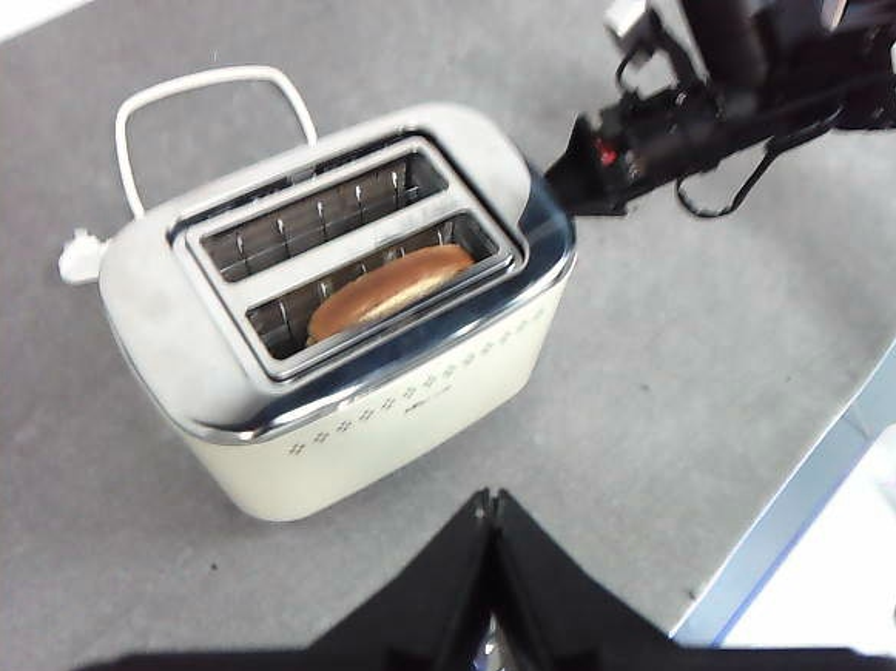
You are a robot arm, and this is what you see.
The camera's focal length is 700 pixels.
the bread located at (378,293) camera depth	36.9 cm.
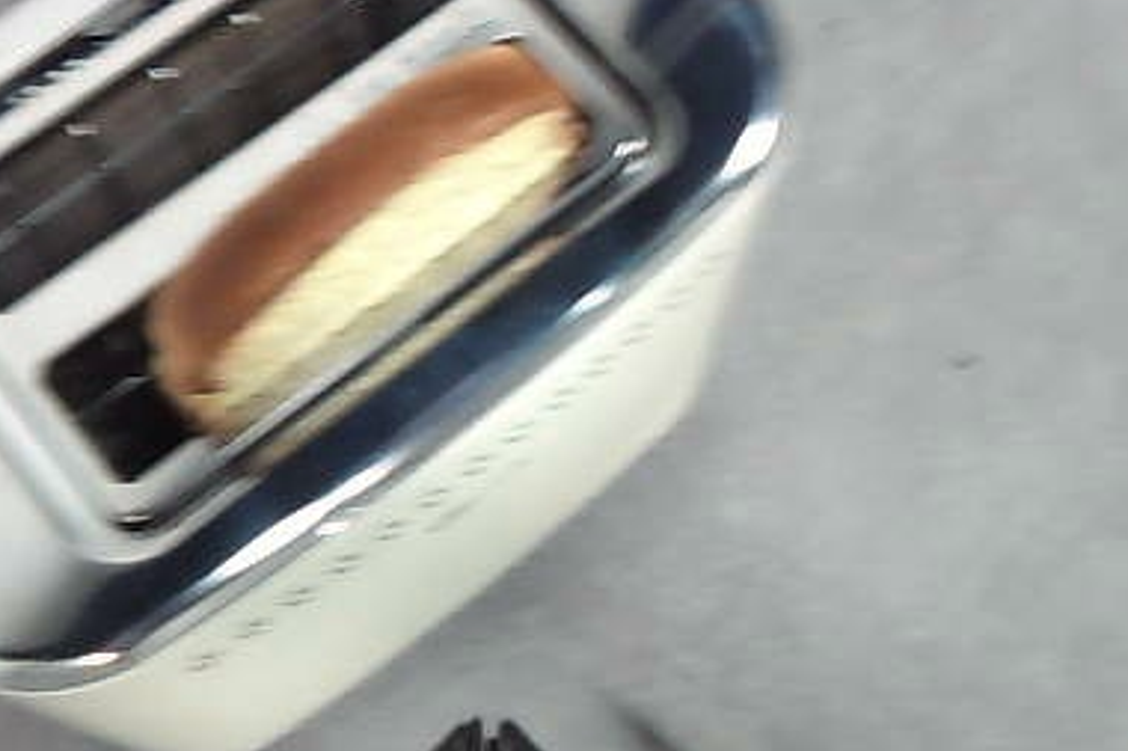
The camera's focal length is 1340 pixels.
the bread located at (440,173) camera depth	29.8 cm.
